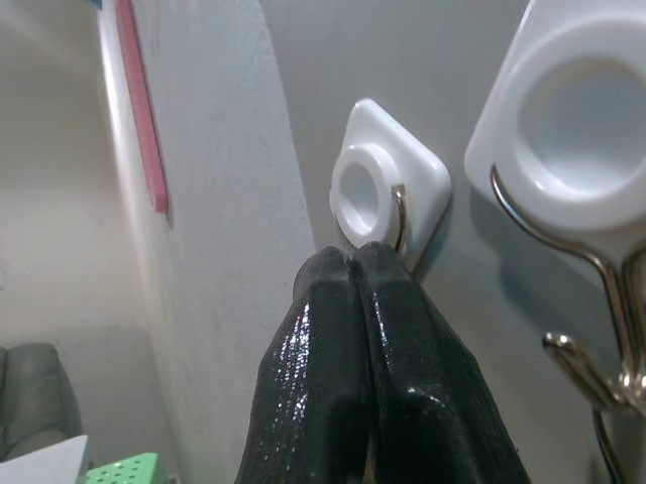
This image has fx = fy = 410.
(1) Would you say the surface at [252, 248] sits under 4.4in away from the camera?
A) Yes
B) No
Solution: B)
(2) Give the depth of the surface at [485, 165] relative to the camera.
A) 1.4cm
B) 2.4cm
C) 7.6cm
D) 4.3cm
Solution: C)
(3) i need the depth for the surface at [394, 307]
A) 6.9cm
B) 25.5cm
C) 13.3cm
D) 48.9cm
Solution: A)
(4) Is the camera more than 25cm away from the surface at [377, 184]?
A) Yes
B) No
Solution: B)
